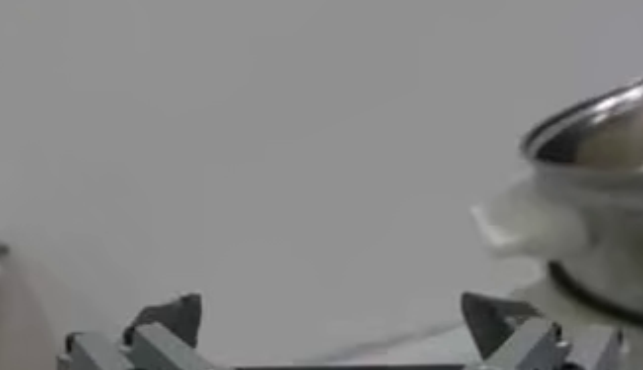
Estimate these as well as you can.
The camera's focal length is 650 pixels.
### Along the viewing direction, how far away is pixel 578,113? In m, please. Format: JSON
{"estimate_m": 0.433}

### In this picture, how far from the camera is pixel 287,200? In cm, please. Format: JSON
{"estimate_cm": 66.4}

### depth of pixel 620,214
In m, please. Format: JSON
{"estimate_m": 0.280}

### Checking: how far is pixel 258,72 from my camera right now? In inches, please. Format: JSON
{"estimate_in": 25.2}

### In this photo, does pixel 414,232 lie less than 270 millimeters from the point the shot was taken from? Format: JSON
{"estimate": false}

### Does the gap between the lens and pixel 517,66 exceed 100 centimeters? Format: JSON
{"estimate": false}

